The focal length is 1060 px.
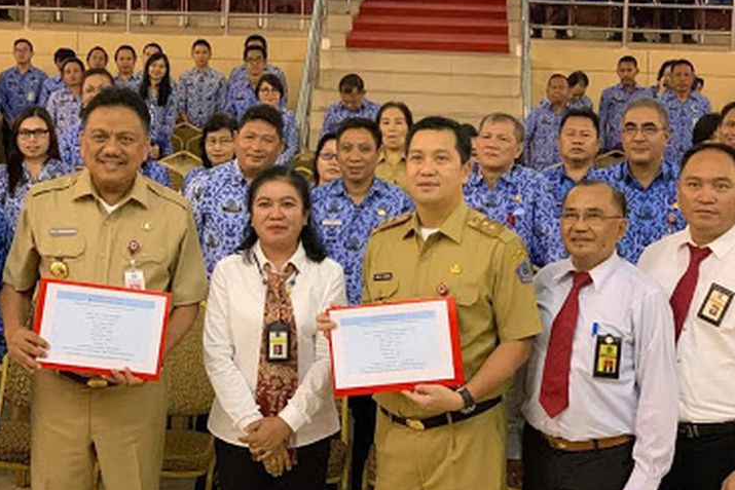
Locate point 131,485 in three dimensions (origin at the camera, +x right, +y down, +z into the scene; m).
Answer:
(-0.70, 0.71, 3.13)

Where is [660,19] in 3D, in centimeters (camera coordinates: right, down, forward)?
(348, -268, 1261)

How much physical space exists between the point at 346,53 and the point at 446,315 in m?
9.03

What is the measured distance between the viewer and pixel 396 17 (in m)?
12.5

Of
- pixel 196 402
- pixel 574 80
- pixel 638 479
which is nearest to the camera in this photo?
pixel 638 479

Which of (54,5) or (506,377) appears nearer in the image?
(506,377)

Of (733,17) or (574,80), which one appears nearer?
(574,80)

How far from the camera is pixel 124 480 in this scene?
10.2 feet

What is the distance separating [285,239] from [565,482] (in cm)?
111

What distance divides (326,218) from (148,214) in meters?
1.56

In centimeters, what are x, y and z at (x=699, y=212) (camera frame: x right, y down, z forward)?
(102, -10, 325)

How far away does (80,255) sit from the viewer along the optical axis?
312cm

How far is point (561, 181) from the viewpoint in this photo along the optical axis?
5.10 m

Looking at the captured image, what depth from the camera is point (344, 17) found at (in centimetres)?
1224

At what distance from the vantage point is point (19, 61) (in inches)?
426

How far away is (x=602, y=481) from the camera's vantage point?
307 cm

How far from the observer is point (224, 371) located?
321 centimetres

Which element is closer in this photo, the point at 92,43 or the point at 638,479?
the point at 638,479

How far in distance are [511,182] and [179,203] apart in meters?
2.15

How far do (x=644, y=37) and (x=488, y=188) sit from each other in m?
8.42

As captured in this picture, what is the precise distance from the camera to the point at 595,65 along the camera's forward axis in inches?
475

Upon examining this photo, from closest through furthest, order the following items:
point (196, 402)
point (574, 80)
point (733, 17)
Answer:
point (196, 402)
point (574, 80)
point (733, 17)

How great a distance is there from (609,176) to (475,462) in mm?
2100
